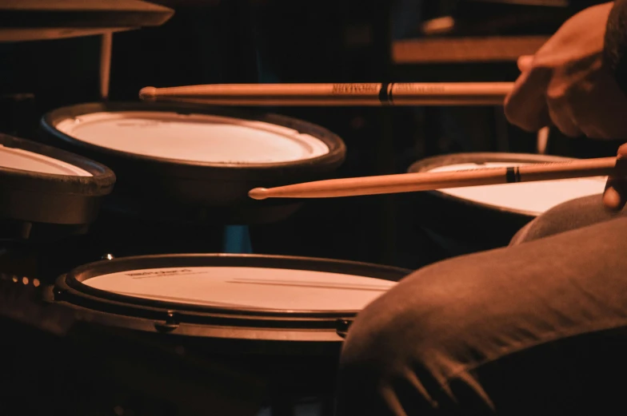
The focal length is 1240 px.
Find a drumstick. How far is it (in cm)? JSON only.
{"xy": [337, 95], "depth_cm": 95.8}
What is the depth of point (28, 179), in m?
0.859
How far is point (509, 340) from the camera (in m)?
0.705
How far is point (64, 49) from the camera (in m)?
1.285
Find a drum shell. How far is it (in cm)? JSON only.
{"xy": [219, 318], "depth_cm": 80.4}
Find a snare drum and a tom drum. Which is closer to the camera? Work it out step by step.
Snare drum: at (235, 307), depth ≈ 82.2 cm
Tom drum: at (490, 201), depth ≈ 113.6 cm
Compare the depths: 82.2 < 113.6
Closer to the camera: snare drum
